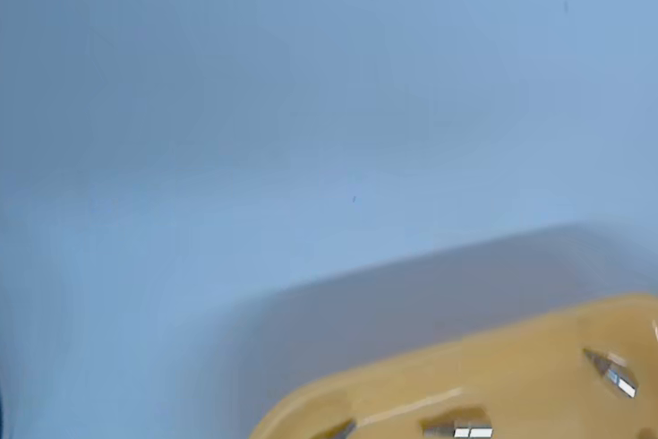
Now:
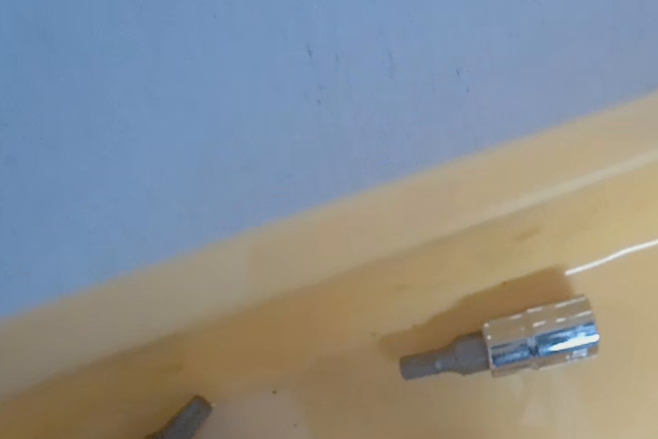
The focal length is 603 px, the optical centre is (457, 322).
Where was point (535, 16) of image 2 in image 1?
[461, 300]
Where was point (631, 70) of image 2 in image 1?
[494, 318]
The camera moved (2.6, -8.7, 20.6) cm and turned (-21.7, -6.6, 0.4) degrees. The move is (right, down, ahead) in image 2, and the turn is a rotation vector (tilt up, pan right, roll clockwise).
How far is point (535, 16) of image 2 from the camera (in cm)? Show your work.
Match in image 1: (461, 300)
Lens distortion: small, but non-square pixels can throw off triangulation
Depth by eye ≈ 12.2 cm
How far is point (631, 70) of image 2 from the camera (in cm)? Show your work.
Match in image 1: (494, 318)
Lens distortion: small, but non-square pixels can throw off triangulation
Depth by eye ≈ 12.5 cm
